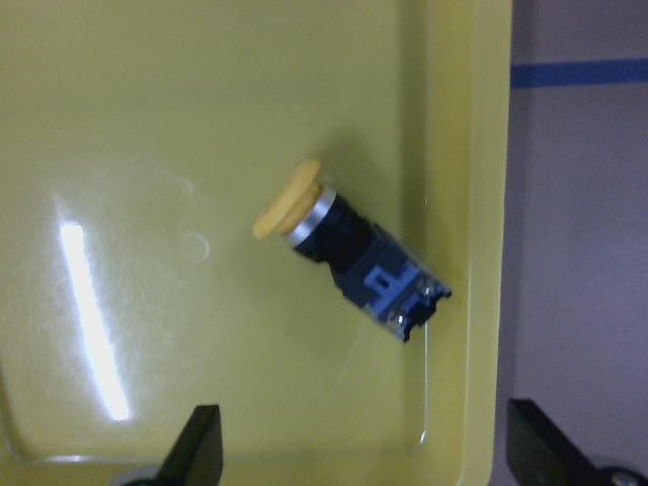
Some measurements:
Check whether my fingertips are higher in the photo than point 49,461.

Yes.

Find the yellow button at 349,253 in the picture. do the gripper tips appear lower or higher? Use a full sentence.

In the picture, the gripper tips appear lower than the yellow button at 349,253.

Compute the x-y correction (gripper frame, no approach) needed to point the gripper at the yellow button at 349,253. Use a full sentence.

To center the yellow button at 349,253 on the tool axis, the gripper moves 0.3 cm left and 5.1 cm up.

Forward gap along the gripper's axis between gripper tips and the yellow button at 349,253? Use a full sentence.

For the fingertips to be even with the yellow button at 349,253, the arm must advance 1 inch.

